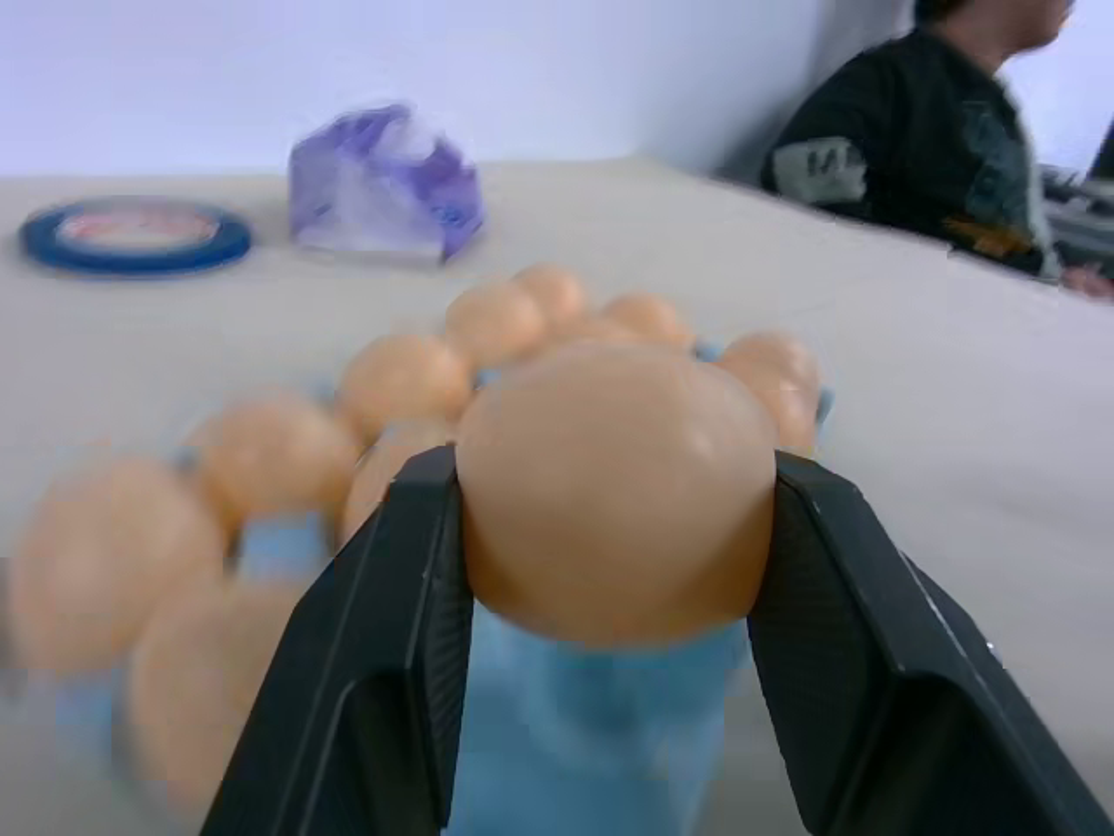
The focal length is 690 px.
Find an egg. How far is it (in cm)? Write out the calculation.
Pixel: (617, 462)
Edge pixels: (463, 495), (771, 495)
Size in pixels = 771 − 463 = 308 px
True size ≈ 3.7 cm
Depth = focal length × true size / size in pixels = 690 × 3.7 / 308 = 8.3 cm
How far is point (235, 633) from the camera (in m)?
0.12
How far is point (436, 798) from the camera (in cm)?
6.9
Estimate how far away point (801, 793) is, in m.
0.07
